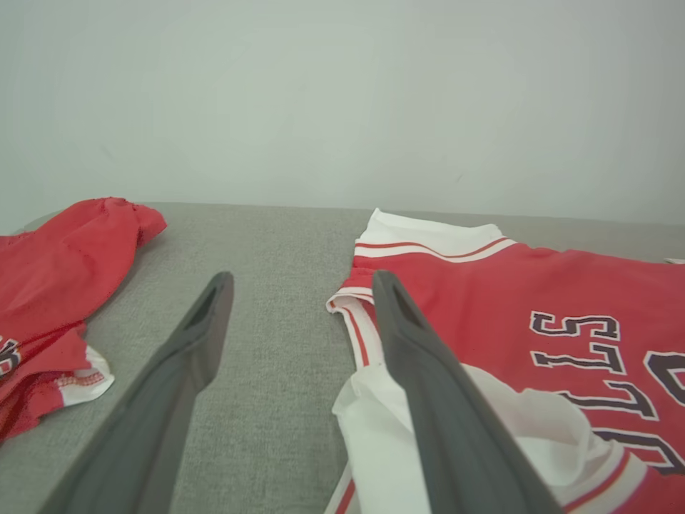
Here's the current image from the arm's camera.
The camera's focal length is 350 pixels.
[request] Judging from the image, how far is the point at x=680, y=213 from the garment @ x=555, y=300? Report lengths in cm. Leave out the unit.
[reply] 64.0
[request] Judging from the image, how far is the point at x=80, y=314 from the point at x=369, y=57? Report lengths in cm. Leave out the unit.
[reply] 49.7
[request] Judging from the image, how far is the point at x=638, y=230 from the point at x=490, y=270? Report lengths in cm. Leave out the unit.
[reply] 29.7
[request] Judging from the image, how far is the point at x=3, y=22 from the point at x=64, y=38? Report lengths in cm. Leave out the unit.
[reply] 8.9
